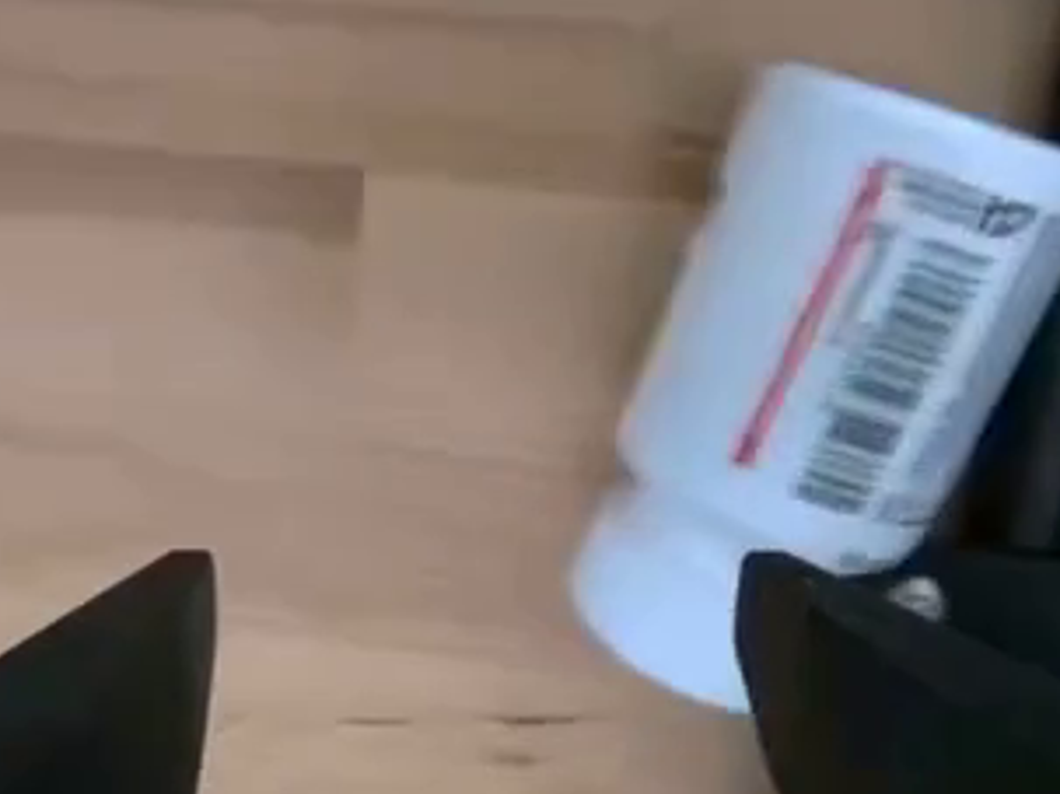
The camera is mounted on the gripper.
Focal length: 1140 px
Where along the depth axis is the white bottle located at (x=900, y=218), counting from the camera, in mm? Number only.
148

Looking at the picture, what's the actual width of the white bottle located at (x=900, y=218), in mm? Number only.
47

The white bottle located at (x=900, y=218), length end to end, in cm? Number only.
9.2

